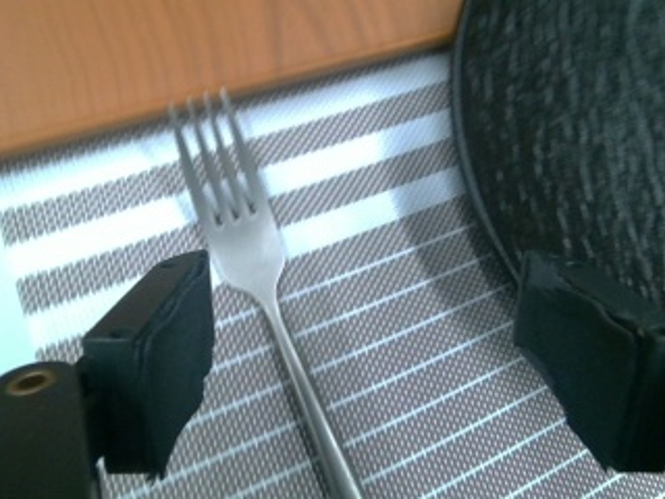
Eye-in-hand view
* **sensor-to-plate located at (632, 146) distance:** 18 cm
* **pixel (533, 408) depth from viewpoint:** 16 cm
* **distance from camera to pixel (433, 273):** 16 cm
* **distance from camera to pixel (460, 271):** 17 cm
